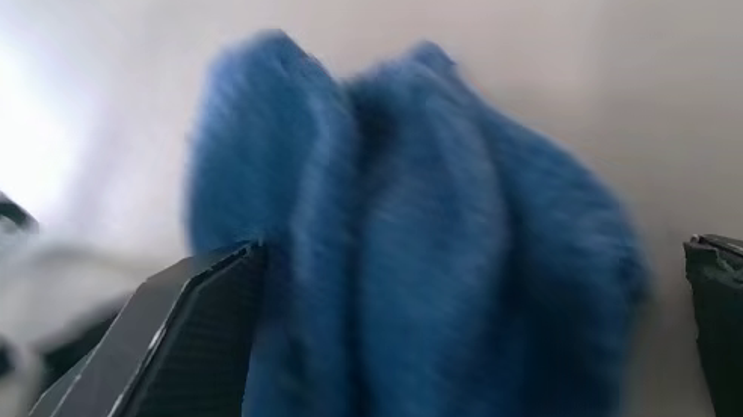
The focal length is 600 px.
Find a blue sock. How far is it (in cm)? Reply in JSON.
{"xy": [411, 321], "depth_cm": 8.5}
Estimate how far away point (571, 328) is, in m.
0.084
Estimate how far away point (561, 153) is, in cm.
9.6
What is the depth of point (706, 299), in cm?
8.5
